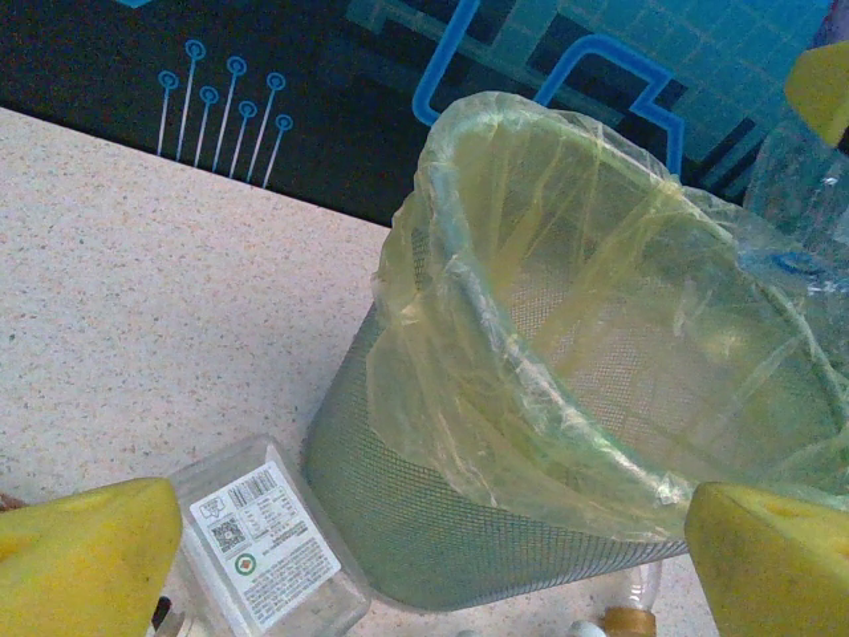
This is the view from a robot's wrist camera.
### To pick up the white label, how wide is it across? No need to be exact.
6 cm

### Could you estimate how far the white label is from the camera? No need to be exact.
32 cm

